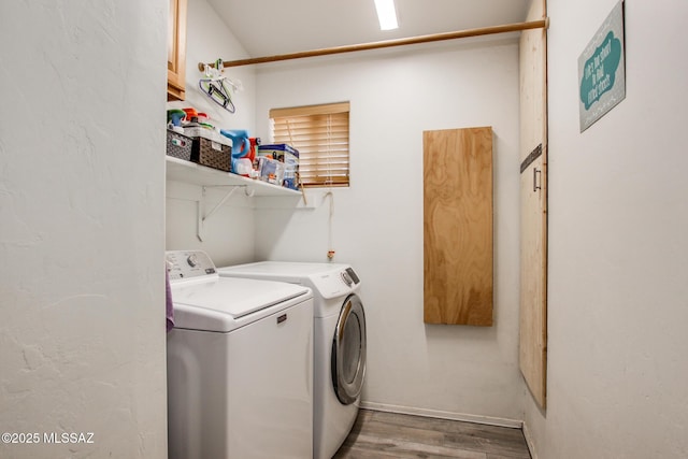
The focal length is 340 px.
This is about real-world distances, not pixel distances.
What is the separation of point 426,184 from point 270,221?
1233 millimetres

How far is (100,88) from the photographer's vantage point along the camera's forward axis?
730mm

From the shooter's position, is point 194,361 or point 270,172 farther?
point 270,172

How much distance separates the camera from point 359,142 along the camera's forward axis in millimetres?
2516

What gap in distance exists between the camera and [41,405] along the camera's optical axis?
2.01ft

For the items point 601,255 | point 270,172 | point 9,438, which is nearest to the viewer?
point 9,438

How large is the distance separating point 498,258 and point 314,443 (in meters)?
1.58

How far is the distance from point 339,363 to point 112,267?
4.30 feet

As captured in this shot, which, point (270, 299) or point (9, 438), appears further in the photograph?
point (270, 299)

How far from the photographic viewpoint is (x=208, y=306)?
114cm

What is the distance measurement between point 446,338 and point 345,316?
0.87 m

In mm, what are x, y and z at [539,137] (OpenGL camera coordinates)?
(994, 471, -1726)

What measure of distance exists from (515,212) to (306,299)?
152 centimetres

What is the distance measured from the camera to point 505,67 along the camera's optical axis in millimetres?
2266

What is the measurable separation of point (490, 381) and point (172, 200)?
7.55 feet

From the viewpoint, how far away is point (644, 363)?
2.67 feet

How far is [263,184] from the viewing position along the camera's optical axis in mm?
2000

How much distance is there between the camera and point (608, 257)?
3.28 ft

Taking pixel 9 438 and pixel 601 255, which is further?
pixel 601 255

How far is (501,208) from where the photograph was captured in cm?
226

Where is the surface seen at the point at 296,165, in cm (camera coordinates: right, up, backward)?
(-35, 48, -250)

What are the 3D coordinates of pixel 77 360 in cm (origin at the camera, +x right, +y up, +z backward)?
(-54, -27, -68)

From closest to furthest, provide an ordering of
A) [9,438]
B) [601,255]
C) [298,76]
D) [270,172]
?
[9,438] → [601,255] → [270,172] → [298,76]
